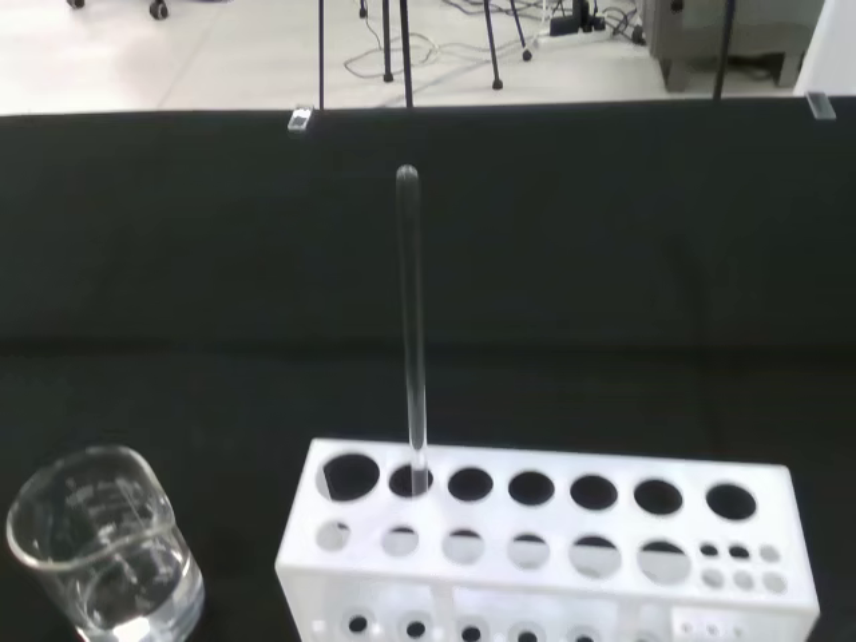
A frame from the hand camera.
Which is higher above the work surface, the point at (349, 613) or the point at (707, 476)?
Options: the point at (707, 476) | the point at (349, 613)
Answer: the point at (707, 476)
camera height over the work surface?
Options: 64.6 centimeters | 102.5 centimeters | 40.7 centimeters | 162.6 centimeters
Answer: 40.7 centimeters
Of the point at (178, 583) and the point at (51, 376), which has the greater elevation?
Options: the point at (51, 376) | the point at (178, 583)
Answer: the point at (178, 583)
